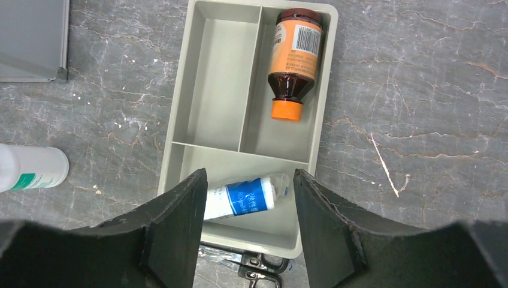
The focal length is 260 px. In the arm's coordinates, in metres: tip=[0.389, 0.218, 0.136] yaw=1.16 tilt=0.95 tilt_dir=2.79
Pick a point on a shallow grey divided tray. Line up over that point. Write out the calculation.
Shallow grey divided tray: at (226, 138)
Where the gripper would land: (261, 167)
Offset right in the picture ≈ -0.038 m
Offset up in the picture ≈ 0.032 m
Picture right, in the arm's axes = (cos(yaw), sin(yaw)) = (cos(1.16), sin(1.16)) = (0.399, 0.917)
Picture up, in the arm's axes = (-sin(yaw), cos(yaw)) = (-0.917, 0.399)
Move = offset right * picture right + offset up * picture up = -0.038 * (0.399, 0.917) + 0.032 * (-0.917, 0.399) = (-0.045, -0.022) m
Target = tip + move = (0.389, 0.218) + (-0.045, -0.022) = (0.344, 0.196) m
Distance to move = sqrt((-0.045)^2 + (-0.022)^2) = 0.050 m
Lined up to begin with (within 0.02 m)? 0.050 >= 0.02, so no
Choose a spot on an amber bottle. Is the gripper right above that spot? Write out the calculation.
Amber bottle: at (299, 30)
Where the gripper would land: (261, 167)
Offset right in the picture ≈ 0.036 m
Offset up in the picture ≈ 0.123 m
Picture right, in the arm's axes = (cos(yaw), sin(yaw)) = (cos(1.16), sin(1.16)) = (0.399, 0.917)
Picture up, in the arm's axes = (-sin(yaw), cos(yaw)) = (-0.917, 0.399)
Move = offset right * picture right + offset up * picture up = 0.036 * (0.399, 0.917) + 0.123 * (-0.917, 0.399) = (-0.098, 0.082) m
Target = tip + move = (0.389, 0.218) + (-0.098, 0.082) = (0.291, 0.300) m
Distance to move = sqrt((-0.098)^2 + 0.082^2) = 0.128 m
Lined up (within 0.02 m)? 0.128 >= 0.02, so no
